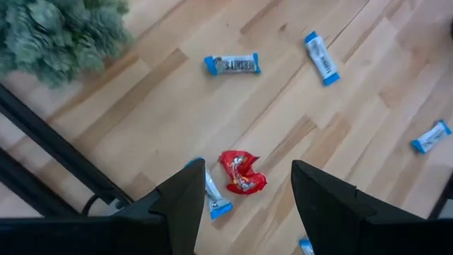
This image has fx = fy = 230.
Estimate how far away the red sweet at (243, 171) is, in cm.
33.2
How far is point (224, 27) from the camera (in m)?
0.372
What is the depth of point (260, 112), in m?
0.372
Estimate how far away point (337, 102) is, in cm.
41.0
